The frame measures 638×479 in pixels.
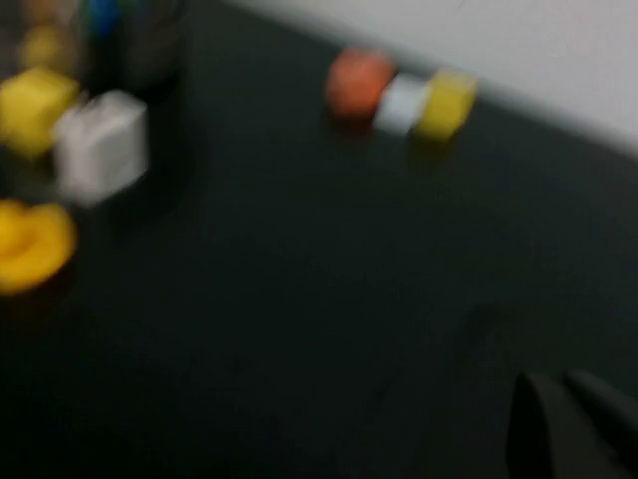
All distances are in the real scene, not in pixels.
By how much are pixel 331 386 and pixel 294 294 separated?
0.067 m

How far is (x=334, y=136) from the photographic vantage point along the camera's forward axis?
1.671 ft

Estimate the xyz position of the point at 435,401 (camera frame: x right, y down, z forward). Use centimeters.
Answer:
(6.6, 8.3, 33.8)

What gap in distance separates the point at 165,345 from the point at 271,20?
42.9cm

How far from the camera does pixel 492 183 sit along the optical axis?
20.33 inches

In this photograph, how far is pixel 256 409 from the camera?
0.310 metres

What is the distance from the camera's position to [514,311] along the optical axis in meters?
0.406

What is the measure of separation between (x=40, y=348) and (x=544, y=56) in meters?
0.538

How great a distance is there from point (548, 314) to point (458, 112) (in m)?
0.213

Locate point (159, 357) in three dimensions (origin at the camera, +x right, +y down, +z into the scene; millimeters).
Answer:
(-83, 55, 320)

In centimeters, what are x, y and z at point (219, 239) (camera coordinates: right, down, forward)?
(-6.3, -0.8, 39.2)

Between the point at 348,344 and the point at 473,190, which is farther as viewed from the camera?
the point at 473,190

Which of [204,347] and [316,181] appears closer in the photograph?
[204,347]

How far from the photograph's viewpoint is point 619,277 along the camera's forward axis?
463mm

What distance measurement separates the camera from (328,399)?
32.3 cm

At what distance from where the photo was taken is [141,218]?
39.0 centimetres

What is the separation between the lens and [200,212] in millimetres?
406

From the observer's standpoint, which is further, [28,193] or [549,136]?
[549,136]

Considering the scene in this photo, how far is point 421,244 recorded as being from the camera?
434mm

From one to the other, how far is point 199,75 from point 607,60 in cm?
39.1

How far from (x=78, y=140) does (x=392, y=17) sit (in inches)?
15.96
